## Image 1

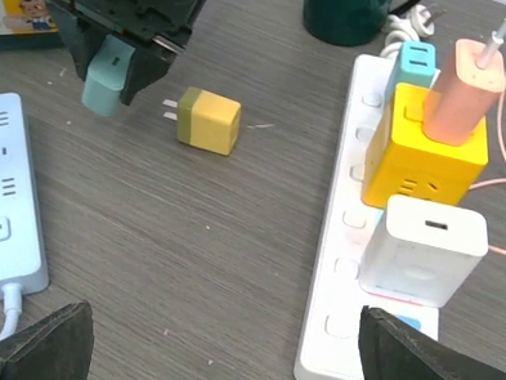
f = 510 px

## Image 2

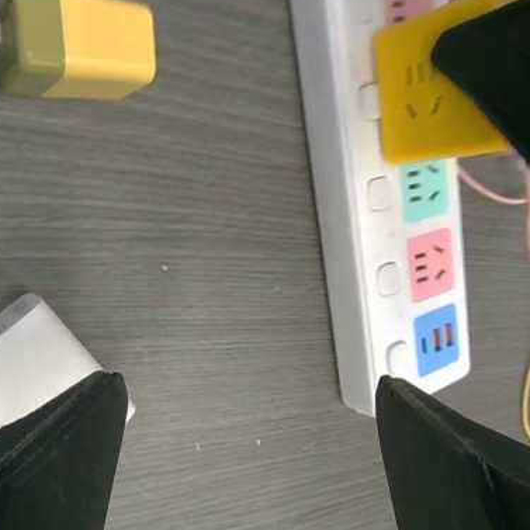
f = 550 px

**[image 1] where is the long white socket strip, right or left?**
right

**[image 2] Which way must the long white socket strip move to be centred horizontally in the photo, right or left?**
left

